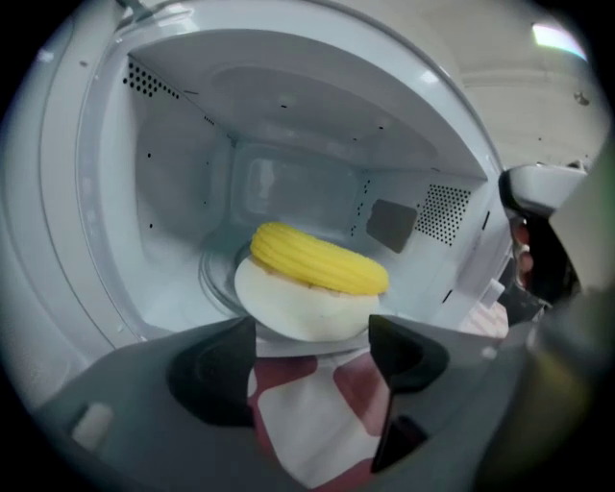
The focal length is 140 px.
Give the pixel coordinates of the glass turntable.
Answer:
[216,279]

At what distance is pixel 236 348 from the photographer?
59 millimetres

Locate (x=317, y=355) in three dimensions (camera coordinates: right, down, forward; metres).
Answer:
(0.008, 0.116, 0.132)

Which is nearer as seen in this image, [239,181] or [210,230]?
[210,230]

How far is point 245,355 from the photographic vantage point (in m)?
0.065

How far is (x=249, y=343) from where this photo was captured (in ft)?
0.233

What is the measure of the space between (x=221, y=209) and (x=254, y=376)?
267 mm

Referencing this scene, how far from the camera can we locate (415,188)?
17.4 cm

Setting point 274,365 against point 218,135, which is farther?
point 218,135

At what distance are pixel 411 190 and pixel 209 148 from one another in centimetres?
30.2

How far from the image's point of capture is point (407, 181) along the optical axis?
189 mm

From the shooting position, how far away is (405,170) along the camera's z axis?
193 mm

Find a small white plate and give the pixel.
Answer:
(303, 307)

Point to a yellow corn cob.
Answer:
(317, 257)

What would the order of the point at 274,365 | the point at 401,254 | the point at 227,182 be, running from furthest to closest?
1. the point at 227,182
2. the point at 401,254
3. the point at 274,365

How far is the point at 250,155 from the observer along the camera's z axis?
0.246 m

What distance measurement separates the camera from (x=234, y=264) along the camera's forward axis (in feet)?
0.524

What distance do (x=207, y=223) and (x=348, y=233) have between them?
0.966ft

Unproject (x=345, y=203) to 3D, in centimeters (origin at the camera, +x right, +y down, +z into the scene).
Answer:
(8.6, -10.1, 33.5)

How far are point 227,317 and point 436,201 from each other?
0.251 m
